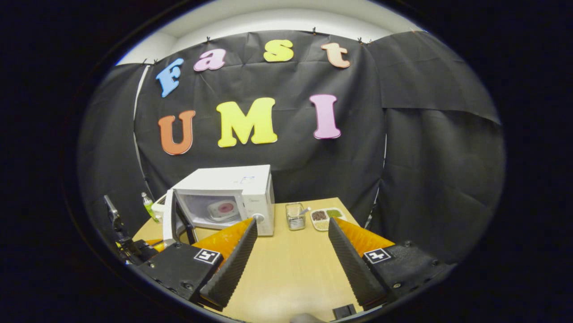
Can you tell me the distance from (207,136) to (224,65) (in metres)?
0.552

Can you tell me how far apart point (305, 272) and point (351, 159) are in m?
0.782

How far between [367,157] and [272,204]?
715 millimetres

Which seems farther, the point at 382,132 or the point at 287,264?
the point at 382,132

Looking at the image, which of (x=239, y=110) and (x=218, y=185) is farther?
(x=239, y=110)

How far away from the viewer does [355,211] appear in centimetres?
101.9

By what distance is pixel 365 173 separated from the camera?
0.910 meters

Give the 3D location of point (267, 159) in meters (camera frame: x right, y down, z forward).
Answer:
(-0.122, -0.037, 0.850)

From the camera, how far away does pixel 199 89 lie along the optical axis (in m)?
0.651

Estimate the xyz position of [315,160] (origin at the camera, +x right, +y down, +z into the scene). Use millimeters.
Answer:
(172, -35, 867)

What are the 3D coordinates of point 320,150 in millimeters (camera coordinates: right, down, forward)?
(197, -105, 850)

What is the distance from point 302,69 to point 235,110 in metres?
0.509

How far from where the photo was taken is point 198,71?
0.599 meters

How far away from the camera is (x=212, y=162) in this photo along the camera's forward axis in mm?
784

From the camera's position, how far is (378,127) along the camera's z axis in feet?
2.667

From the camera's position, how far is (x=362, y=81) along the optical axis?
72.6cm

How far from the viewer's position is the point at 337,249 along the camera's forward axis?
0.339ft

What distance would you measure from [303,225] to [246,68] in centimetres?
103.3

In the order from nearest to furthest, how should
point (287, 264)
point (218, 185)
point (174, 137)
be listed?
1. point (287, 264)
2. point (218, 185)
3. point (174, 137)

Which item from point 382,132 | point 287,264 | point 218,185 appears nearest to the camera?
point 287,264

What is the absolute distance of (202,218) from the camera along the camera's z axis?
544 mm

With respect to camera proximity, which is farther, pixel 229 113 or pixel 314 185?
pixel 314 185

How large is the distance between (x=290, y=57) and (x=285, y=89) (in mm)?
278
